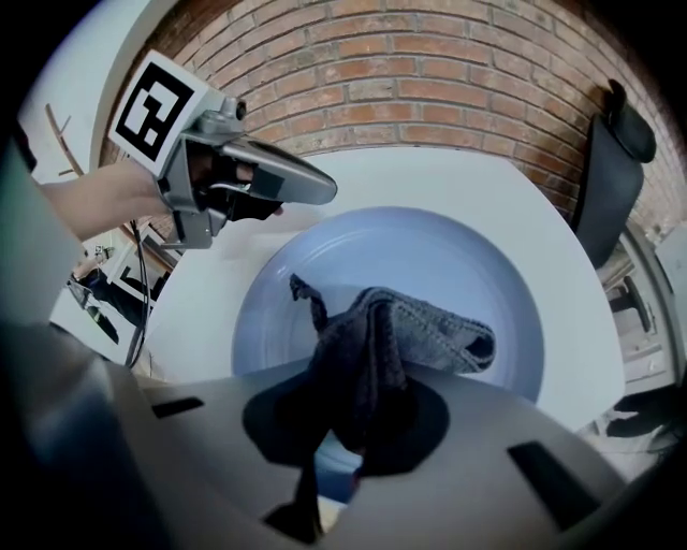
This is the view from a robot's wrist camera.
The point at column 430, row 131 is at a depth of three hundred nineteen millimetres.
From the viewpoint of this photo, the point at column 220, row 337 is one hundred seventy-six millimetres away.
In this image, the depth of the point at column 218, row 287 is roughly two hundred seventeen millimetres.
The distance between the lens and the point at column 225, row 269 is two hundred thirty-five millimetres.
